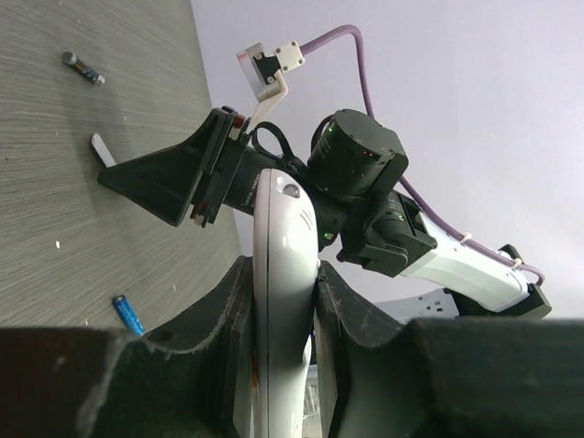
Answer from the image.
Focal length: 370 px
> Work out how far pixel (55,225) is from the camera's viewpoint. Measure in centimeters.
Approximately 25.4 centimeters.
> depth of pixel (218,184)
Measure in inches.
Approximately 11.7 inches.
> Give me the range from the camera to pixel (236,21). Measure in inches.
Approximately 28.9 inches.
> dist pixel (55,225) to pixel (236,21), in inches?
Approximately 24.7 inches.
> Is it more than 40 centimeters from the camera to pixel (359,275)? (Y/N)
Y.
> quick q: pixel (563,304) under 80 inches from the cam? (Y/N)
Y.
